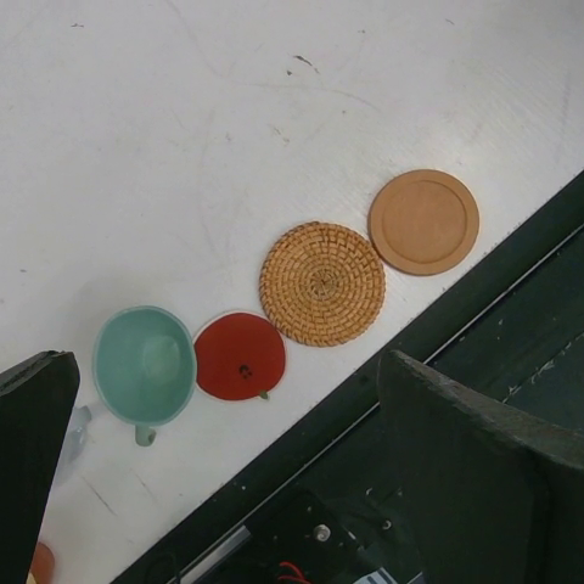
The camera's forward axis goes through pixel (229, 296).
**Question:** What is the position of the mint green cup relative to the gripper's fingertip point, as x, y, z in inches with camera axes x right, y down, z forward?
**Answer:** (-2.9, 1.4, 12.9)

